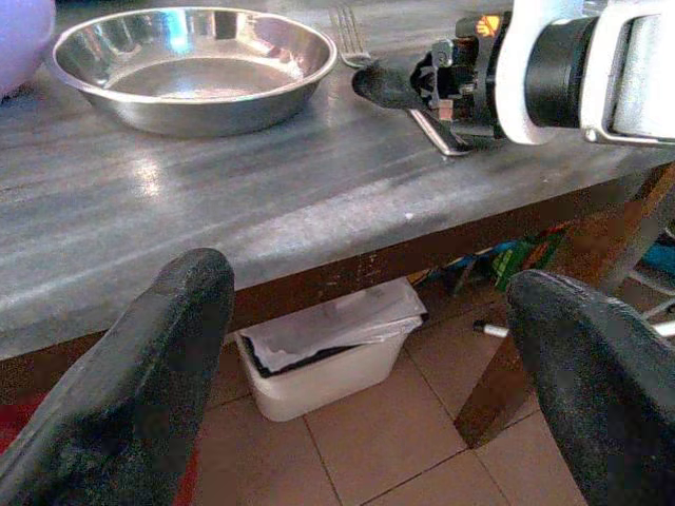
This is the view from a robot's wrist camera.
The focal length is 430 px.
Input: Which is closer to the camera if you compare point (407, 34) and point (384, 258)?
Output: Point (384, 258).
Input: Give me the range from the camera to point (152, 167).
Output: Approximately 20.9 cm.
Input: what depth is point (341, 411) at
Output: Approximately 88.2 cm.
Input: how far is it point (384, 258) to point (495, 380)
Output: Approximately 58.3 cm.
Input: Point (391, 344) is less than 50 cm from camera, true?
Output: No.
